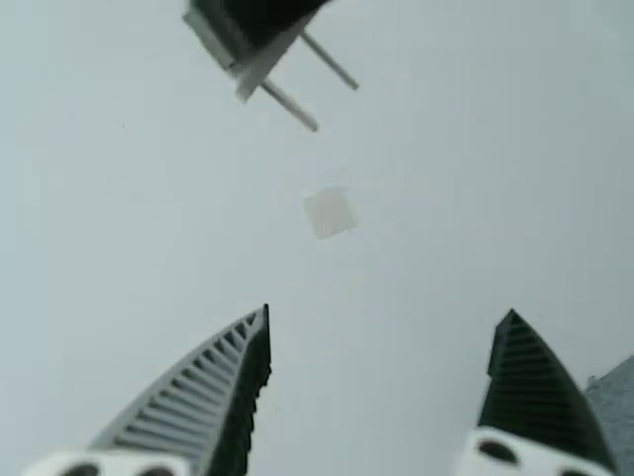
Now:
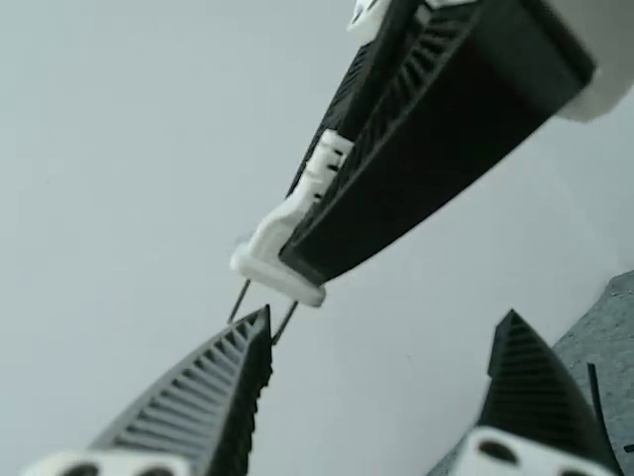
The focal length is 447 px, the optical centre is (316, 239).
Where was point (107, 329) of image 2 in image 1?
[172, 280]
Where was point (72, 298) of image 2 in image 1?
[141, 247]
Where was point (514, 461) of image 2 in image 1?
on the gripper
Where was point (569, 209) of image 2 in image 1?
out of view
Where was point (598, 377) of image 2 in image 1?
out of view
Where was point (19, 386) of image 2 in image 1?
[87, 326]
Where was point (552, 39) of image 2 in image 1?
moved
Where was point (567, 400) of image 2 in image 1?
on the gripper
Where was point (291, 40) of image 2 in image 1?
out of view
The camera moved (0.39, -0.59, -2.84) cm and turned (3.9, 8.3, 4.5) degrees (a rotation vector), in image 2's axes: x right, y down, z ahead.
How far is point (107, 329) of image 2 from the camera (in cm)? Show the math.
Same point in image 1: (172, 280)
Lens distortion: small
Without the rotation = (172, 280) rotated by (-3.9, -8.3, -4.5) degrees = (100, 329)
Parallax in x = 100 − 107 = -7 px, too small to triangulate
Estimated depth ≈ 49.5 cm
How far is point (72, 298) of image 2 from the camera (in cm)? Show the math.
Same point in image 1: (141, 247)
Lens distortion: small
Without the rotation = (141, 247) rotated by (-3.9, -8.3, -4.5) degrees = (63, 297)
Parallax in x = 63 − 72 = -9 px, too small to triangulate
Estimated depth ≈ 49.1 cm
